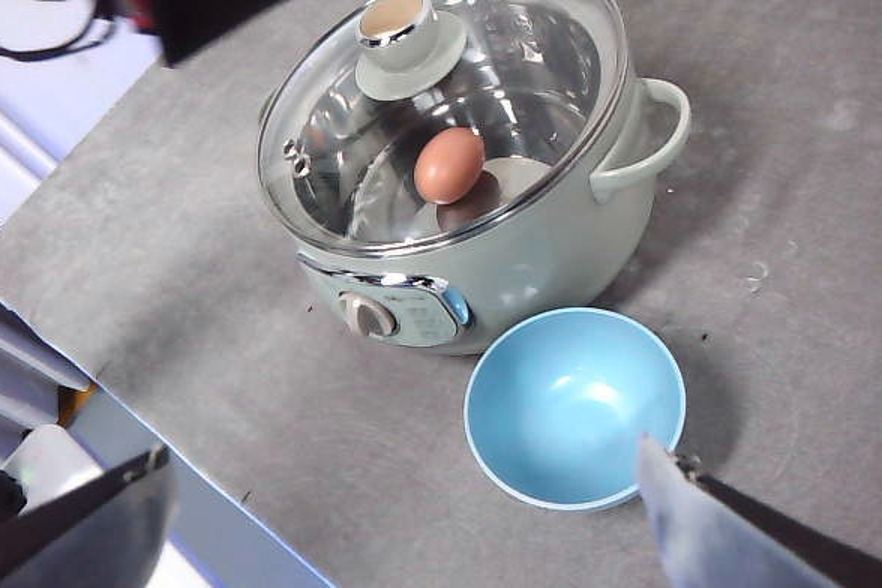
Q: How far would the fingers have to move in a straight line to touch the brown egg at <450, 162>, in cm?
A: Looks like 35.1 cm.
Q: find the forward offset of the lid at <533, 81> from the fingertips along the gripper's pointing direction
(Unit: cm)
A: 38.1 cm or so.
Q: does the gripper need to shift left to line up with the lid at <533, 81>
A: No
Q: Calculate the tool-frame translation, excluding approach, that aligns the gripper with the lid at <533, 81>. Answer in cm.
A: It's 8.3 cm right and 6.5 cm up.
